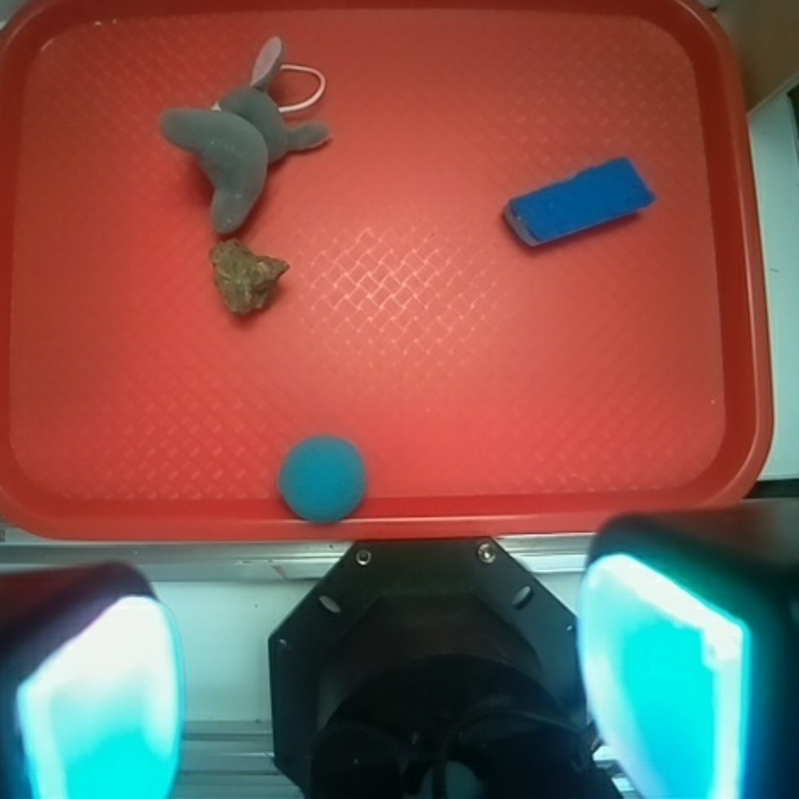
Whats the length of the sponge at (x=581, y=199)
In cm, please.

about 7.4 centimetres

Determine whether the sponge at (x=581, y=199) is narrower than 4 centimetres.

yes

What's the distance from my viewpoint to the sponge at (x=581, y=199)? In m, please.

about 0.281 metres

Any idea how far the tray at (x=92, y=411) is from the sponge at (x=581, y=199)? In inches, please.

about 10.8 inches

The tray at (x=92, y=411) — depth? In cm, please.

about 28.5 centimetres

